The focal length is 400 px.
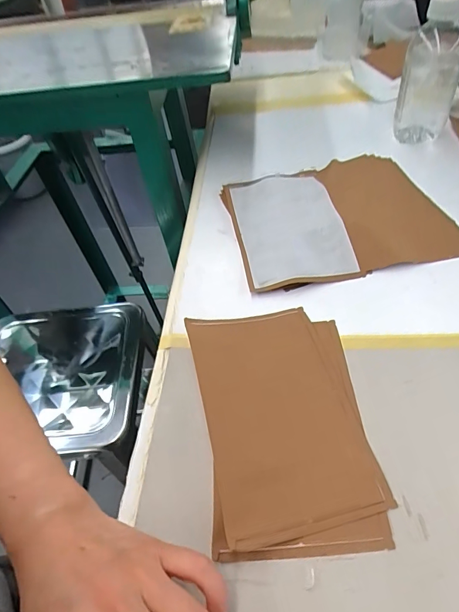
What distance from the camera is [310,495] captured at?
10.19 inches

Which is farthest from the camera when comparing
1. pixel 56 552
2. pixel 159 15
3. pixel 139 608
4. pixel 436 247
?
pixel 159 15

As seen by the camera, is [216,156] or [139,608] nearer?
[139,608]

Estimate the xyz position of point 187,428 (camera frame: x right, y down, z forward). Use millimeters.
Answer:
(-33, 96, 307)

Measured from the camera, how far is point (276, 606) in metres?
0.22

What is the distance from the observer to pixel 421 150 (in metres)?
0.56

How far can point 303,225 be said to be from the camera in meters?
0.44

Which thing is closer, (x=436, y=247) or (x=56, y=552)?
(x=56, y=552)

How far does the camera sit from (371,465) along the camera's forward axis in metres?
0.27

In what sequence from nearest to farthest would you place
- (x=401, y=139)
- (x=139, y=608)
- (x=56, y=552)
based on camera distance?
(x=139, y=608) < (x=56, y=552) < (x=401, y=139)

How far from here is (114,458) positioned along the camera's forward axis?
0.57m

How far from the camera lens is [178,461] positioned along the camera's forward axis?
288 mm

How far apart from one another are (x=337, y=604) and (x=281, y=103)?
28.50 inches

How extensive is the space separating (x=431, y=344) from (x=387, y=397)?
0.224ft

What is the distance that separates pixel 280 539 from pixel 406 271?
0.935 ft

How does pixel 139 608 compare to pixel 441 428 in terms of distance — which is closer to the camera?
pixel 139 608

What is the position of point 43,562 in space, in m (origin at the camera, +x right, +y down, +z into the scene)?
(-0.105, 0.145, 0.221)

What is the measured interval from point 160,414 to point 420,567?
0.21 meters

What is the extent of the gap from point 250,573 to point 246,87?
2.405 ft

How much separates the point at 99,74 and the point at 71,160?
0.24 meters

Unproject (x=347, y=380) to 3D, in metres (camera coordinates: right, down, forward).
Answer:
(0.098, 0.061, 0.321)

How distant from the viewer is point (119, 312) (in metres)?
0.75

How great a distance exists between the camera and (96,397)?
62.1 centimetres
